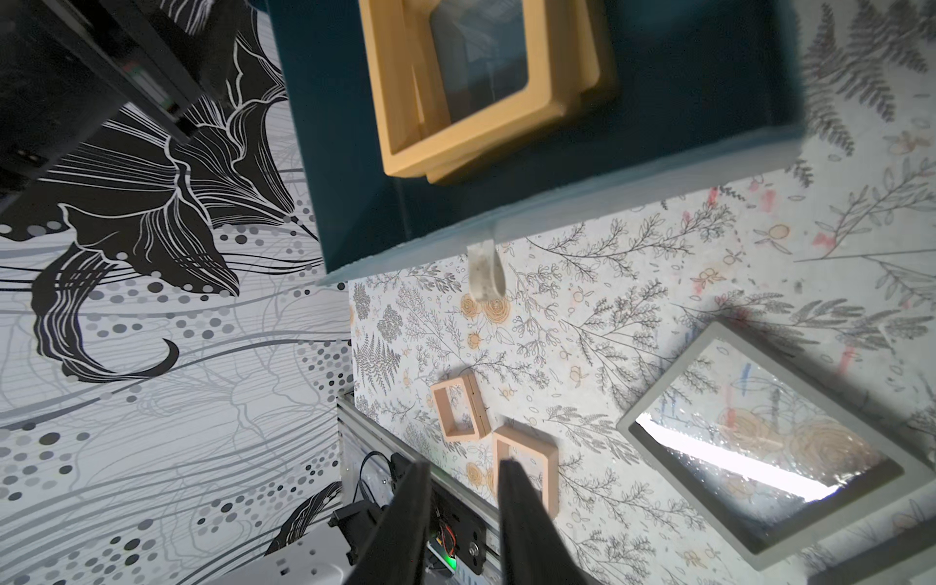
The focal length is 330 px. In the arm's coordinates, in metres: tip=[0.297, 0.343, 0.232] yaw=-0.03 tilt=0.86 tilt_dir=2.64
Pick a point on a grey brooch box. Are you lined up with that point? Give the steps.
Grey brooch box: pixel (742, 458)
Spot straight below the gripper: (674, 342)
Gap right in the picture ≈ 0.045 m
Gap up in the picture ≈ -0.068 m
Picture right, in the arm's axes = (cos(yaw), sin(yaw)) = (cos(-0.03), sin(-0.03)) = (1.000, -0.030)
Picture up, in the arm's axes = (-sin(yaw), cos(yaw)) = (0.030, 1.000)
Move = gap right × picture right + gap up × picture up = 0.045 × (1.000, -0.030) + (-0.068) × (0.030, 1.000) = (0.043, -0.069) m
Goal = tip + move = (0.297, 0.343) + (0.043, -0.069) = (0.340, 0.274) m
Length of the move = √(0.043² + (-0.069)²) = 0.081 m
Lined up (within 0.02 m)? 0.081 ≥ 0.02, so no
